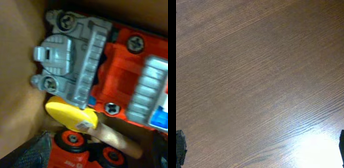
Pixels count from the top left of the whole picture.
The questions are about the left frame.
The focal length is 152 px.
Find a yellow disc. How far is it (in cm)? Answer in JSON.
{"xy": [71, 117], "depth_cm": 13.5}
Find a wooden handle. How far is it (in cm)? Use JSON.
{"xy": [115, 142], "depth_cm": 14.6}
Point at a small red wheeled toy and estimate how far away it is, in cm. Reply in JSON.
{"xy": [75, 147], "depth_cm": 13.9}
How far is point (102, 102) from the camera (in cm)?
9.7
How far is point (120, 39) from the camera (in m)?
0.088
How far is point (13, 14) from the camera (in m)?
0.068
